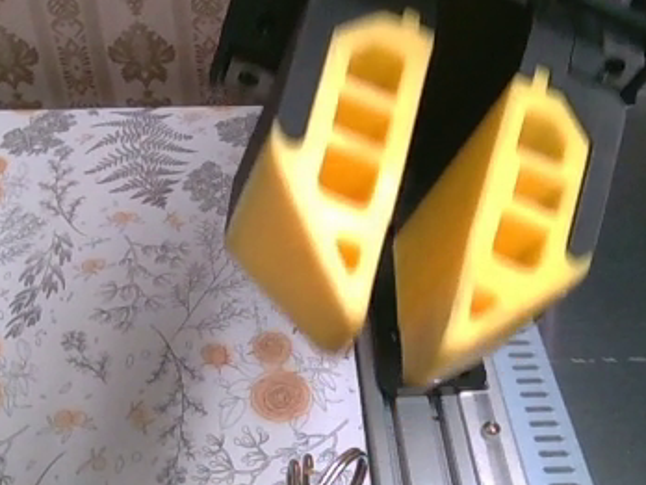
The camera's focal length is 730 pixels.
Which lies at a shorter distance from the camera: pixel (370,272) or pixel (346,393)?
Answer: When pixel (370,272) and pixel (346,393) are compared by distance to the camera, the closer is pixel (370,272).
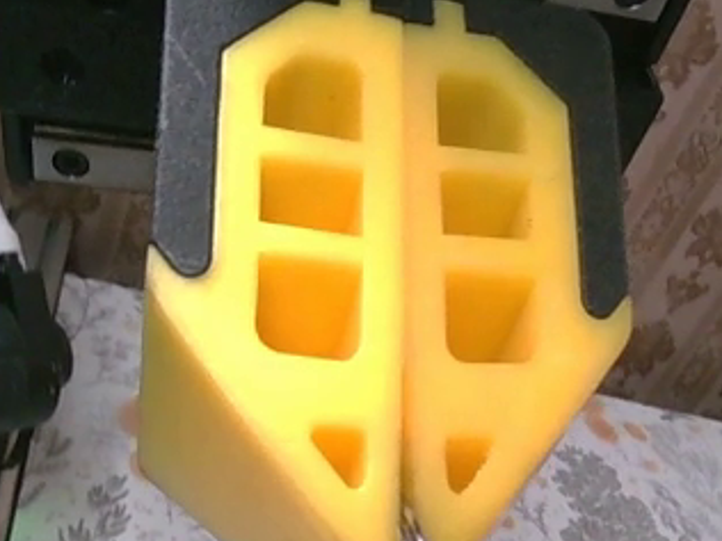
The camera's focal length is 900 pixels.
Which lies at a shorter distance from the camera: pixel (314,272) or pixel (65,199)?
Answer: When pixel (314,272) and pixel (65,199) are compared by distance to the camera, the closer is pixel (314,272).
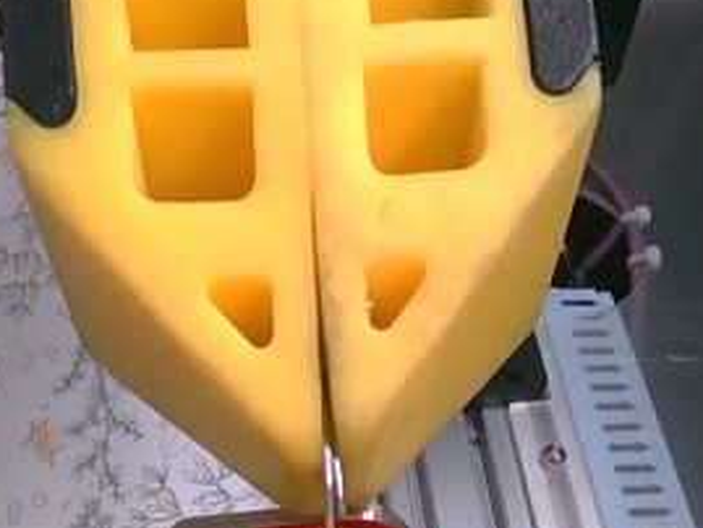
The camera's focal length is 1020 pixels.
Which lies at a shorter distance from the camera: pixel (683,132) or the aluminium rail @ (555,474)?
Answer: When pixel (683,132) and the aluminium rail @ (555,474) are compared by distance to the camera, the closer is the aluminium rail @ (555,474).
